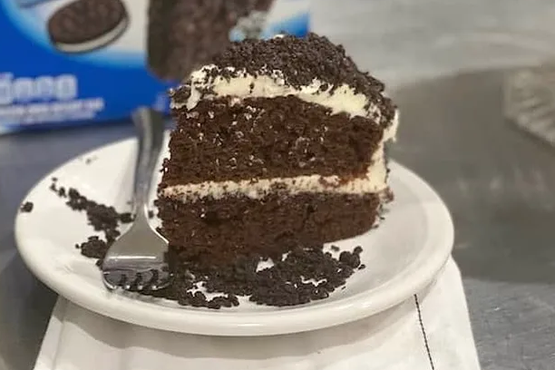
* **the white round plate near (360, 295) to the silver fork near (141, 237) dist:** 10.0 centimetres
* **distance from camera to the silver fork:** 62.7 centimetres
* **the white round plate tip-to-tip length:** 16.7 centimetres
